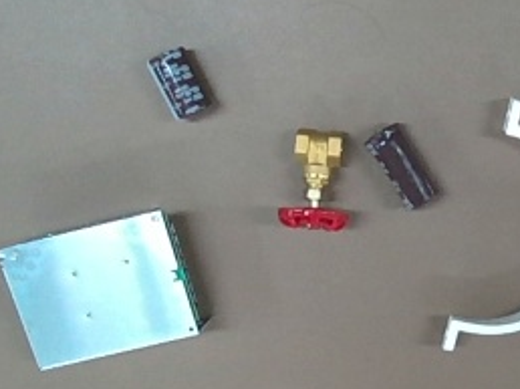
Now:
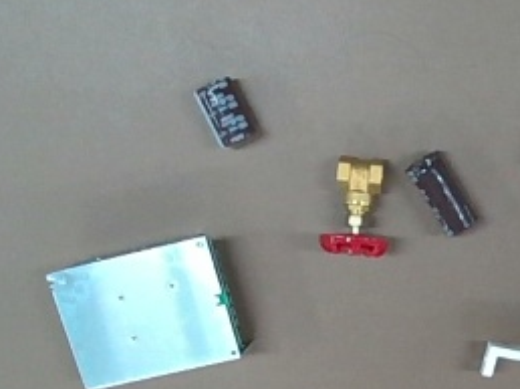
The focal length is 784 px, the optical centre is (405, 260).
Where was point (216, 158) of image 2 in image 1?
[171, 130]
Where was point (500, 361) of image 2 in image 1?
[462, 335]
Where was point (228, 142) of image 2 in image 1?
[183, 113]
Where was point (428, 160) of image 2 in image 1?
[387, 132]
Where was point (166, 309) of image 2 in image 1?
[121, 285]
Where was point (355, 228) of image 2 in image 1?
[314, 202]
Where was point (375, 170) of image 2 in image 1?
[334, 142]
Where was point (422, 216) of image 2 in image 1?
[382, 190]
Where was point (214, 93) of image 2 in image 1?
[168, 64]
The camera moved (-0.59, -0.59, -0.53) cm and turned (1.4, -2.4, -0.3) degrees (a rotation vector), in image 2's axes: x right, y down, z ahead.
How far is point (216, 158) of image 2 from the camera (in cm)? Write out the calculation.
Same point in image 1: (171, 130)
Lens distortion: small
With the camera's turn undone = (171, 130) rotated by (-1.4, 2.4, 0.3) degrees = (208, 150)
Parallax in x = 208 − 216 = -8 px, too small to triangulate
Depth ≈ 60.8 cm
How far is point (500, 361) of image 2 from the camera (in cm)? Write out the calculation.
Same point in image 1: (462, 335)
Lens distortion: small
With the camera's turn undone = (462, 335) rotated by (-1.4, 2.4, 0.3) degrees = (495, 355)
Parallax in y = 355 − 361 = -6 px, too small to triangulate
Depth ≈ 63.4 cm
